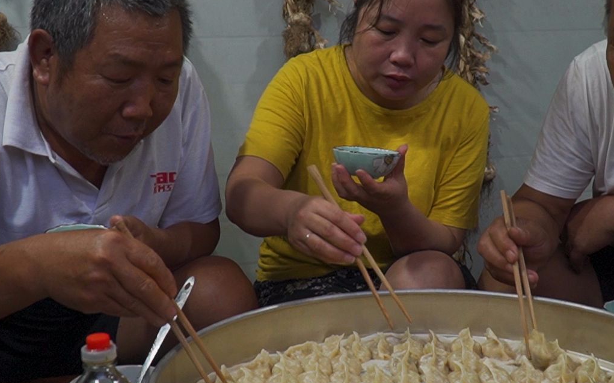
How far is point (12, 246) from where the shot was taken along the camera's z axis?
5.21 ft

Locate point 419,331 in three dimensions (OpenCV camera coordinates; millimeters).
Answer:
(240, 299, 1806)

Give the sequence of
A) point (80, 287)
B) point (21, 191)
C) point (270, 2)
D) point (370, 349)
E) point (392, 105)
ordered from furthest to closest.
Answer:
point (270, 2) > point (392, 105) > point (21, 191) > point (370, 349) > point (80, 287)

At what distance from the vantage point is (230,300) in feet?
7.33

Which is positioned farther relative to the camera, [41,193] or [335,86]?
[335,86]

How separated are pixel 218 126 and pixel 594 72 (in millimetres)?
1498

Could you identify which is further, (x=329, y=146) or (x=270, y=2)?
(x=270, y=2)

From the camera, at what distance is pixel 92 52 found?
1876 mm

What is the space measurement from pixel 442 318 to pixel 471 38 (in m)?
1.92

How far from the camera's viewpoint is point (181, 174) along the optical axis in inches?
93.1

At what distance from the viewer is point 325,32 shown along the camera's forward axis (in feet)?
11.1

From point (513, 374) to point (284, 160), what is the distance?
1.15 meters

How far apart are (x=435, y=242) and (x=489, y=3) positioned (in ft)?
4.96

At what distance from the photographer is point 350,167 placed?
84.5 inches

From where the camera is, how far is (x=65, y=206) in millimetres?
2141

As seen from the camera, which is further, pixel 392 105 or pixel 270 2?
pixel 270 2

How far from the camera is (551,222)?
2.43 metres

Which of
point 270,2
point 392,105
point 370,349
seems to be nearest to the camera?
point 370,349

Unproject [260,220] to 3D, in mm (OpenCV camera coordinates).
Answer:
(-120, 77, 2272)

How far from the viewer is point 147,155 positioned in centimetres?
223

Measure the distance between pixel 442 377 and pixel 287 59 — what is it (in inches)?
77.9

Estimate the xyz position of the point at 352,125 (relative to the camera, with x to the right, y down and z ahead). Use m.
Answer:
(0.14, -0.20, 2.64)

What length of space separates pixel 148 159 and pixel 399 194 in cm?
65
